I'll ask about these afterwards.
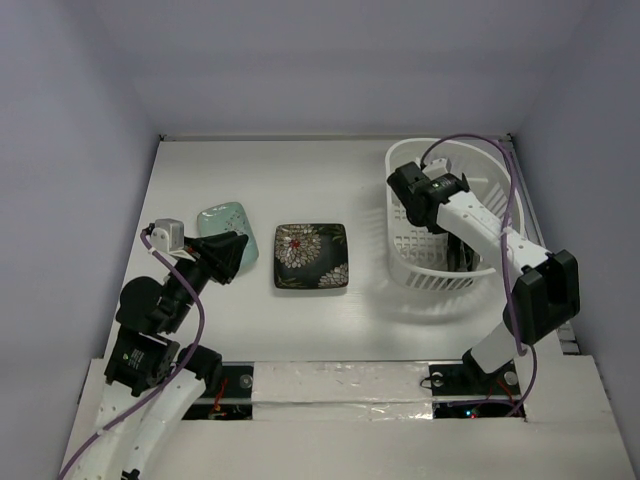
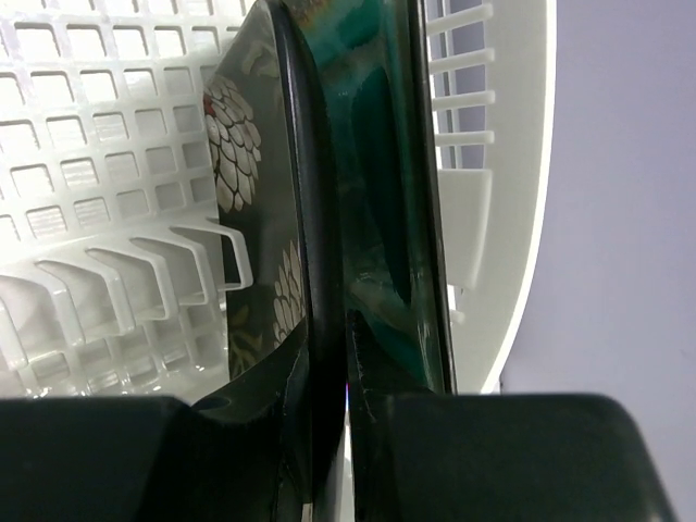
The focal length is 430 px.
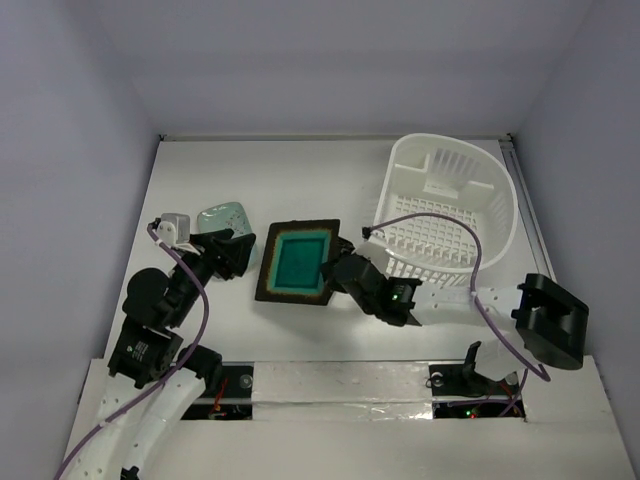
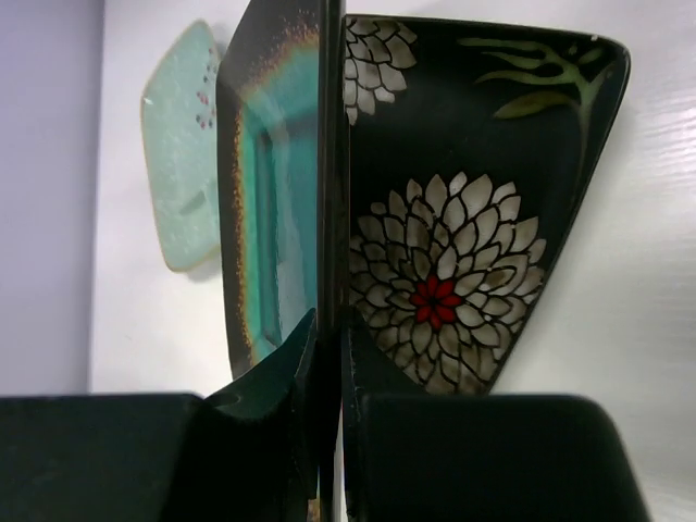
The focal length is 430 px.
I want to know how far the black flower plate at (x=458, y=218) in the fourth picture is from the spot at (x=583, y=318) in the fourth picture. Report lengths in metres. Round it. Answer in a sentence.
Going straight from the black flower plate at (x=458, y=218) in the fourth picture to the spot at (x=583, y=318) in the fourth picture covers 0.08 metres.
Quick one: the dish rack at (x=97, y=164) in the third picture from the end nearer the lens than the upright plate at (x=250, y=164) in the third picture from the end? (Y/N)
N
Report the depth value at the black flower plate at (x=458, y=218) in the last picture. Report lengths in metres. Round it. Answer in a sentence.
The black flower plate at (x=458, y=218) in the last picture sits 0.24 metres from the camera.
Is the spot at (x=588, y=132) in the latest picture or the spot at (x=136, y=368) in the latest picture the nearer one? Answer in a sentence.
The spot at (x=588, y=132) in the latest picture and the spot at (x=136, y=368) in the latest picture differ in depth, and the closer of them is the spot at (x=588, y=132) in the latest picture.
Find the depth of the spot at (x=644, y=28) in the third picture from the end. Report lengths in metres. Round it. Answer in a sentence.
Relative to the camera, the spot at (x=644, y=28) in the third picture from the end sits at a depth of 0.31 metres.
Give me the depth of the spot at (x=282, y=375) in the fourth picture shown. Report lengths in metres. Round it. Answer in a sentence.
The photo places the spot at (x=282, y=375) in the fourth picture shown at a depth of 0.09 metres.
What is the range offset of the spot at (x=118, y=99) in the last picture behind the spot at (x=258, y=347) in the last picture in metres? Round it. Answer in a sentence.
The camera's distance to the spot at (x=118, y=99) in the last picture is greater than its distance to the spot at (x=258, y=347) in the last picture by 0.28 metres.
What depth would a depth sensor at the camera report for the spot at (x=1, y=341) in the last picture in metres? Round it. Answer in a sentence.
The distance from the camera to the spot at (x=1, y=341) in the last picture is 0.50 metres.
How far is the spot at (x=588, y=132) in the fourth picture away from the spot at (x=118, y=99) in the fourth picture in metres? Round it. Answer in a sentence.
The direct distance between the spot at (x=588, y=132) in the fourth picture and the spot at (x=118, y=99) in the fourth picture works out to 0.55 metres.
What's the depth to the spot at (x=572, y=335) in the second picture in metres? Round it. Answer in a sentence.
Looking through the camera, the spot at (x=572, y=335) in the second picture is about 0.44 metres away.
